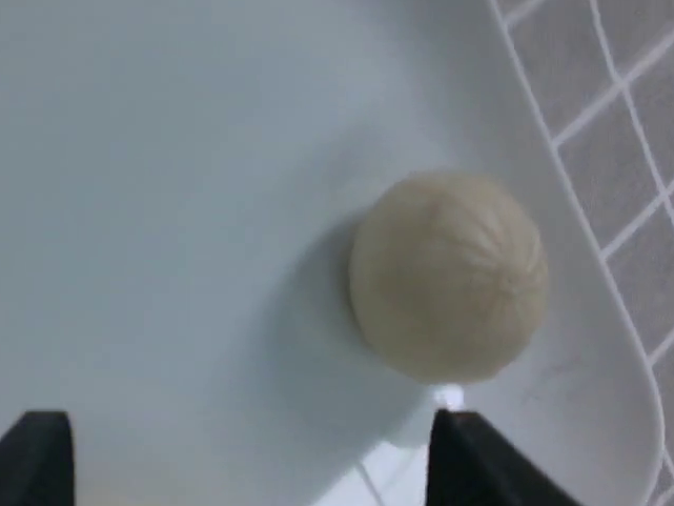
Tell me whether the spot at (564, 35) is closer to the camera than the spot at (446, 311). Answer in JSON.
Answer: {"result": false}
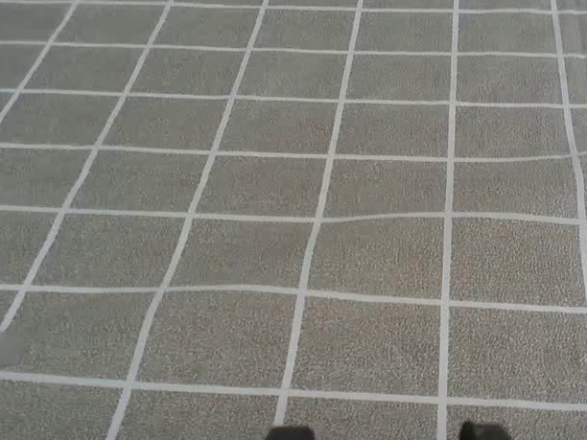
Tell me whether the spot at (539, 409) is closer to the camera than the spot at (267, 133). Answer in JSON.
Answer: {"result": true}
